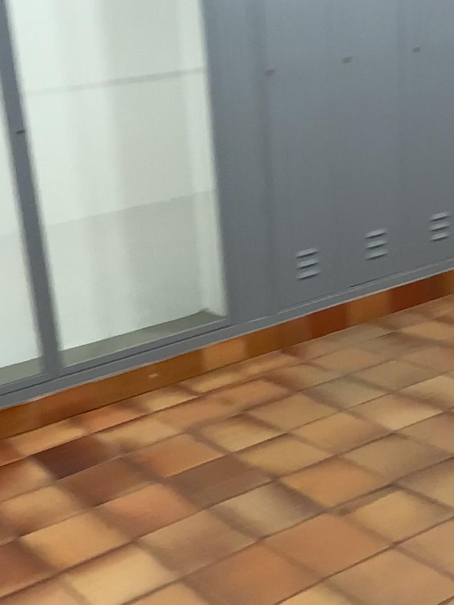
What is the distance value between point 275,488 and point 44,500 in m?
0.71

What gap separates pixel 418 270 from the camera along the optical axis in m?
4.50

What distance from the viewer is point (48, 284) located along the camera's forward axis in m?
3.65

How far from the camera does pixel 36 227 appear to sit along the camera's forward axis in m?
3.53

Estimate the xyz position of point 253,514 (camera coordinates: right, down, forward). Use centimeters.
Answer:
(8, 61, 265)

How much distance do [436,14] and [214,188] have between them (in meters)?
1.41

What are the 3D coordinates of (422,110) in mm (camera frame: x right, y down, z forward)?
(898, -883, 4344)

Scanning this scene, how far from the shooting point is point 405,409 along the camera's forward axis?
3.26 metres

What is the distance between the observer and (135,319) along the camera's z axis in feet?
13.1

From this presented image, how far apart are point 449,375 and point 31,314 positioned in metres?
1.62

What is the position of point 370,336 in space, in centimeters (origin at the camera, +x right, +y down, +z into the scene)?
(62, 15, 401)

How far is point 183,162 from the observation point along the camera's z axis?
4014mm

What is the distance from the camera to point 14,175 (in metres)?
3.55

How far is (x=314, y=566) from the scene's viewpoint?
7.78 feet

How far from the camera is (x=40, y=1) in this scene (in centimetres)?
353

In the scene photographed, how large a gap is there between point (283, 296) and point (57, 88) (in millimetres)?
1307
